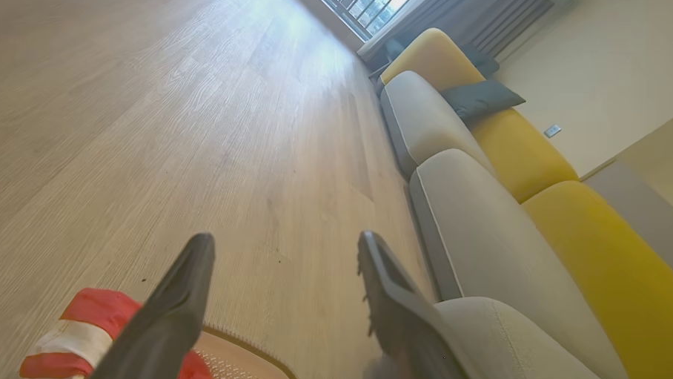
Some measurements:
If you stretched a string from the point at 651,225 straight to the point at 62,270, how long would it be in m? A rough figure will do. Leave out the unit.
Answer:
2.5
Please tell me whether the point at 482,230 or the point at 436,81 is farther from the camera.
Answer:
point at 436,81
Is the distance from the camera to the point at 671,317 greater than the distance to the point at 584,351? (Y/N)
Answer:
Y
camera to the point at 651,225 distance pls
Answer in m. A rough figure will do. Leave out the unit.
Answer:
2.0
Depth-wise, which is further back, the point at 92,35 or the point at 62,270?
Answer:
point at 92,35
